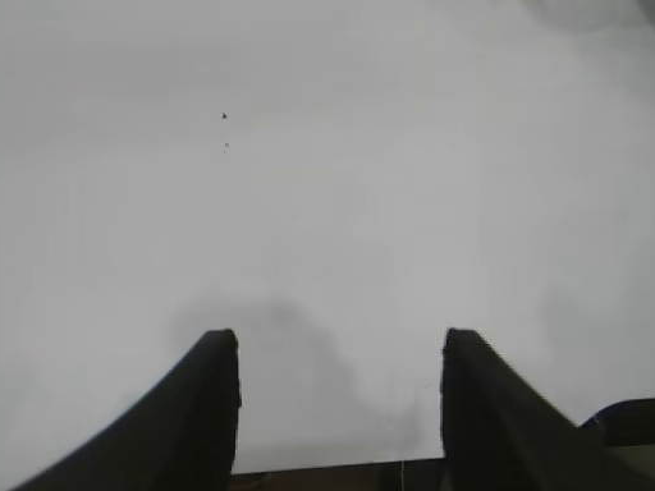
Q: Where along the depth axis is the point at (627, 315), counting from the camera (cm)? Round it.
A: 39
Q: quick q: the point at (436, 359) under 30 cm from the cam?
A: No.
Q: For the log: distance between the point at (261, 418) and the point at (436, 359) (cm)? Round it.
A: 11
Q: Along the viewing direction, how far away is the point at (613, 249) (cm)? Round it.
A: 39
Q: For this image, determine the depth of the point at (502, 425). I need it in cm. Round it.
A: 9
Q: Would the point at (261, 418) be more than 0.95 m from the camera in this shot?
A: No.
